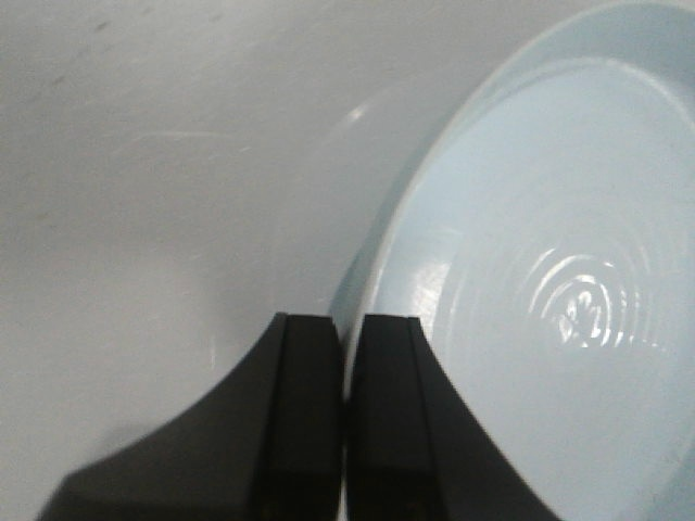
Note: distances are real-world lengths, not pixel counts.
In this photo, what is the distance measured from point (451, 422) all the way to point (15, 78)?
139 millimetres

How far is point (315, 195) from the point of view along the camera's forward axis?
0.166 metres

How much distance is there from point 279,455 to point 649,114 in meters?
0.147

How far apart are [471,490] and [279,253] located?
0.108m

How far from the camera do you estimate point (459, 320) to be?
146 mm

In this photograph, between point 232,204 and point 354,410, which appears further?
point 232,204

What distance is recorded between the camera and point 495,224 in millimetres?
147

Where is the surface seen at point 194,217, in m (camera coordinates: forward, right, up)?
(0.158, -0.045, 0.006)

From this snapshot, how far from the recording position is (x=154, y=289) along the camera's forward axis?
15.8cm

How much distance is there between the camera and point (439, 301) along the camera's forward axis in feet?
0.470

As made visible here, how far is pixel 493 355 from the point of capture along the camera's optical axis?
15.1 cm

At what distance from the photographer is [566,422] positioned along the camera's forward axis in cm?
16.4

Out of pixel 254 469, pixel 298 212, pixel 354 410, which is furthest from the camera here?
pixel 298 212

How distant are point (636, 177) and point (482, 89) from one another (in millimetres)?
60

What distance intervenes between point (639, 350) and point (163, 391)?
0.150 m

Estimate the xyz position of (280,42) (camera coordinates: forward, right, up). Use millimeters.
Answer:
(157, -20, 57)

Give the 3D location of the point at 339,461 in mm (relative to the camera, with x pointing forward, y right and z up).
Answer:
(75, -1, -32)

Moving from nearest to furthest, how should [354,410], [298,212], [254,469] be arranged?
1. [254,469]
2. [354,410]
3. [298,212]

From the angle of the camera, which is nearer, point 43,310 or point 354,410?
point 354,410

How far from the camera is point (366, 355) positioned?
0.099 metres

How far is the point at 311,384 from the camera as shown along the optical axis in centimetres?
9.1

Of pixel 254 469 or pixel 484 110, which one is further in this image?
pixel 484 110

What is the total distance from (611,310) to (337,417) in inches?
4.57
